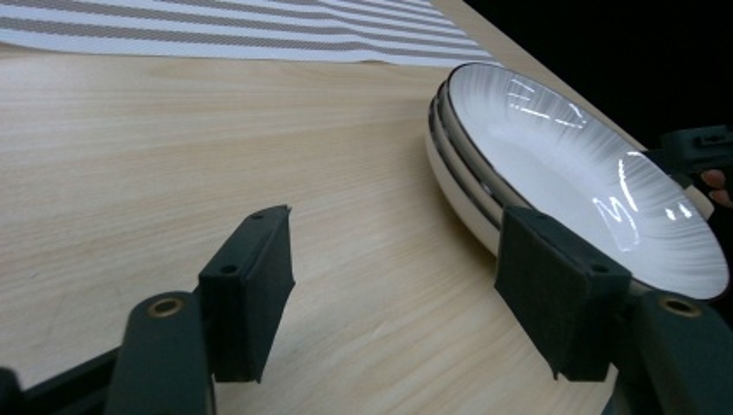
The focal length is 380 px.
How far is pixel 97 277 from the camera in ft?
0.381

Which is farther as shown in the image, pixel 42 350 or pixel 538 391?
pixel 538 391

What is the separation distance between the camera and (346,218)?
177 mm

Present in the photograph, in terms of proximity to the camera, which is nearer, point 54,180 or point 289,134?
point 54,180

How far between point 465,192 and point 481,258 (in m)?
0.044

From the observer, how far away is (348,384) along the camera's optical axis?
0.415 ft

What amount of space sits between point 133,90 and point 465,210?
0.165m

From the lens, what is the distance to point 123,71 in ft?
0.584

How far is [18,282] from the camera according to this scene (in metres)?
0.107

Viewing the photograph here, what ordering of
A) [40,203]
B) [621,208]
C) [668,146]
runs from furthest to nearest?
[668,146] > [621,208] > [40,203]

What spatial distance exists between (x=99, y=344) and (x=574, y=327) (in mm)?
120

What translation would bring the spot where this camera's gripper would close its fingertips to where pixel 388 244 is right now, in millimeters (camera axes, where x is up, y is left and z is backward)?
(-10, -1, -64)

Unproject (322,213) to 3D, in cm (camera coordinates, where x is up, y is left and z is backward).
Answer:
(-0.3, 2.0, -17.3)

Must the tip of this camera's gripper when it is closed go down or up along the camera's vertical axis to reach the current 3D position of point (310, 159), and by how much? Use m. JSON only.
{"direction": "up", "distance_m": 0.032}

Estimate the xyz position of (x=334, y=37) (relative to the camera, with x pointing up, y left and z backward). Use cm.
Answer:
(13.7, 2.6, -30.0)

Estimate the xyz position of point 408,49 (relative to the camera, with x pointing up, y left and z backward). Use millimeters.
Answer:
(148, -39, -349)

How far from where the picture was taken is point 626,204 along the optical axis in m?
0.257

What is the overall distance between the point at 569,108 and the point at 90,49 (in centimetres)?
30.4

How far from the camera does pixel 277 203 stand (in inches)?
6.53

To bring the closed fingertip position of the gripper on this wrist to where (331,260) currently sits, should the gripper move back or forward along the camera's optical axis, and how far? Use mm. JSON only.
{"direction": "forward", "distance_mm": 44}

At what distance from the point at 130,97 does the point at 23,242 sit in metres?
0.083

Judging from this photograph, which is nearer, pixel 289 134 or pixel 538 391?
pixel 538 391

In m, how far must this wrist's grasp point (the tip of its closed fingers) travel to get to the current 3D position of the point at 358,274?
0.051

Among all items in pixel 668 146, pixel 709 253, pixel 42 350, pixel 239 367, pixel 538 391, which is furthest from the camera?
pixel 668 146

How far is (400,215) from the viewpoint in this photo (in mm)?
194

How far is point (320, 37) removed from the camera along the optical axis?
289 mm

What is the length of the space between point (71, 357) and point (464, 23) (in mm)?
533
